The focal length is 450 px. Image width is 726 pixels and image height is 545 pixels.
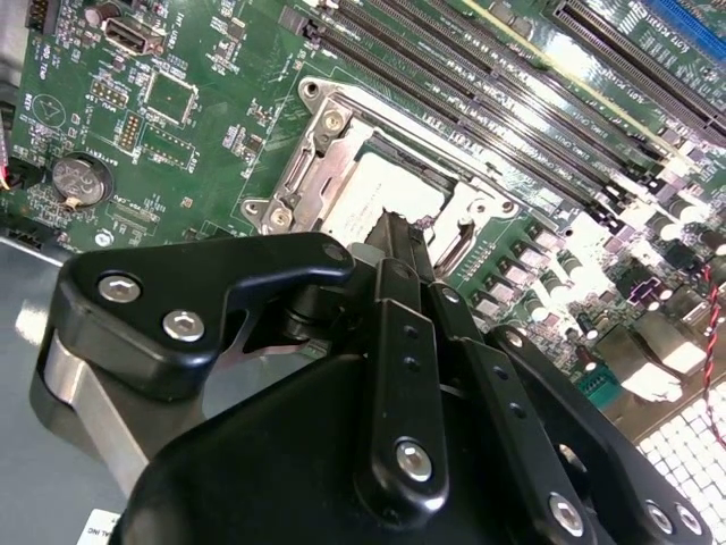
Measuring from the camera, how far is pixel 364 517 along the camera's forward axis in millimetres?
60

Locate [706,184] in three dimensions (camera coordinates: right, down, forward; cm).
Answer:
(14.6, -3.6, 18.7)

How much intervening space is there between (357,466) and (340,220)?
0.132 m

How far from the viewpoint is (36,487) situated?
5.26 inches

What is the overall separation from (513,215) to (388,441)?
5.94 inches

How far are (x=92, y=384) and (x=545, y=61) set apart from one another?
0.170 meters

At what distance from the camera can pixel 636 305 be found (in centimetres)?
22.0

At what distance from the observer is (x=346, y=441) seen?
0.230 feet

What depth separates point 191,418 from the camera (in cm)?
7.0

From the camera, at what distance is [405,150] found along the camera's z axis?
0.176m

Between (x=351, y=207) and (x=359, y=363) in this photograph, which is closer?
(x=359, y=363)

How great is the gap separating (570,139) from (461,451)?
14.4cm

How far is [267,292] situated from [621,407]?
216 millimetres

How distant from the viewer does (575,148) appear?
178 mm

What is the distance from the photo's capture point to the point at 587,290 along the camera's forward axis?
21.5 cm

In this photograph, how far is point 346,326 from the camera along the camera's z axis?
0.108m

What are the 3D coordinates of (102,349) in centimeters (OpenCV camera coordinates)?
(-3.9, 1.2, 6.8)

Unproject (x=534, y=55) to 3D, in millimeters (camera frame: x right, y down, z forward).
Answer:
(62, -77, 160)

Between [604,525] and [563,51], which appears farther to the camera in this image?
[563,51]

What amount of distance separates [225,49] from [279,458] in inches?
5.90

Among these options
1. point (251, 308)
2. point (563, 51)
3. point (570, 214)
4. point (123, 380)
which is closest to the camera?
point (123, 380)

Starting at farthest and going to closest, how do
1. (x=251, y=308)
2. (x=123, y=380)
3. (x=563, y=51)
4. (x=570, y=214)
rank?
(x=570, y=214), (x=563, y=51), (x=251, y=308), (x=123, y=380)

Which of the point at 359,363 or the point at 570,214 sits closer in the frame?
the point at 359,363
